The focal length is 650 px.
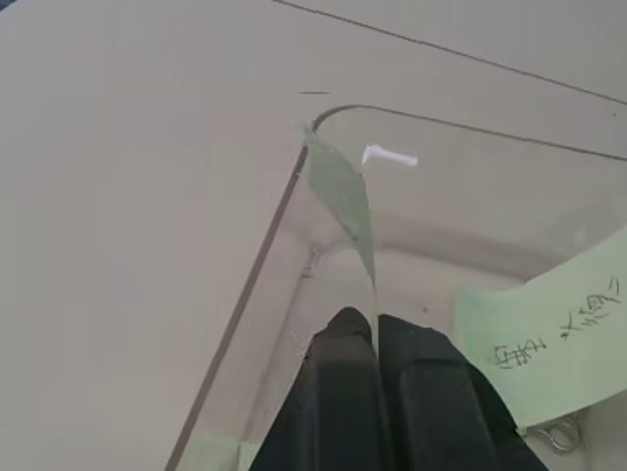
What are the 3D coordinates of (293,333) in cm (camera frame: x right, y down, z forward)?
(-0.7, 3.3, 21.4)

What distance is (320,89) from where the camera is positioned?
303 mm

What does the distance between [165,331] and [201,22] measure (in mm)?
190

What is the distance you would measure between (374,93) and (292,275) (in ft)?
0.374

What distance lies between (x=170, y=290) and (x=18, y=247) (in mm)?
61

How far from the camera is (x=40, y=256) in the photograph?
0.235 meters

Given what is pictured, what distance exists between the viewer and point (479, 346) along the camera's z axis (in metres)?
0.190

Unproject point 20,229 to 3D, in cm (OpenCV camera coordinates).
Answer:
(-11.0, -0.2, 24.3)

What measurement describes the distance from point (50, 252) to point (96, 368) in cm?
5.5

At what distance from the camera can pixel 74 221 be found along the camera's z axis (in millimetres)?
246

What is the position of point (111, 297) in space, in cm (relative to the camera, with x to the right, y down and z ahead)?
(-7.0, 2.2, 22.3)

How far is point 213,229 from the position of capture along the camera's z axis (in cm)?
24.3

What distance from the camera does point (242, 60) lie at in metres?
0.317

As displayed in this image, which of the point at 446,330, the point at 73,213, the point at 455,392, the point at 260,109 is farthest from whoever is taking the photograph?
the point at 260,109

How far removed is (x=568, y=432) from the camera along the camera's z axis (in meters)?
0.193

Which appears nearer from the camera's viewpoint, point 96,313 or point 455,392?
point 455,392

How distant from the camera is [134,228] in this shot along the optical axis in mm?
244

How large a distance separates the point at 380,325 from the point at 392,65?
25.1 centimetres

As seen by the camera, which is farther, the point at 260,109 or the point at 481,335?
the point at 260,109

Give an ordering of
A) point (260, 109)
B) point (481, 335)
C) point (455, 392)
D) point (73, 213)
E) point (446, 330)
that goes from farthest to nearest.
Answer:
1. point (260, 109)
2. point (73, 213)
3. point (446, 330)
4. point (481, 335)
5. point (455, 392)

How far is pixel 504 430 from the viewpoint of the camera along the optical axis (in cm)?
6.7

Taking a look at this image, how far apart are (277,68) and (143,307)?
146 mm
